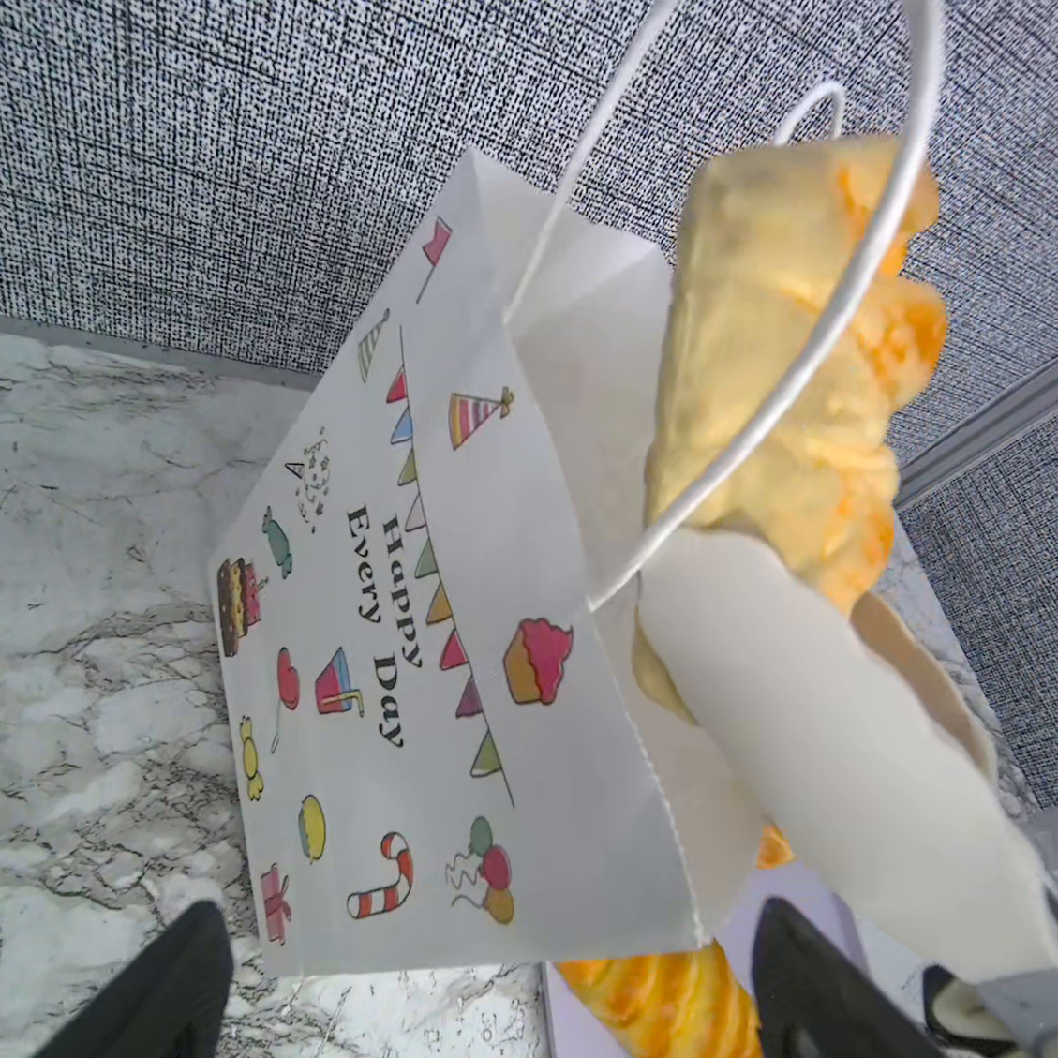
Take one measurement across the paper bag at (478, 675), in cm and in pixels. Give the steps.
True size ≈ 21.3 cm
Endpoints: (409, 242), (525, 960)
Size in the image = √((525 - 409)² + (960 - 242)²) = 727 px
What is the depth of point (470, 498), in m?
0.178
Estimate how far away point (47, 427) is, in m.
0.395
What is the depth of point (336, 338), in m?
0.514
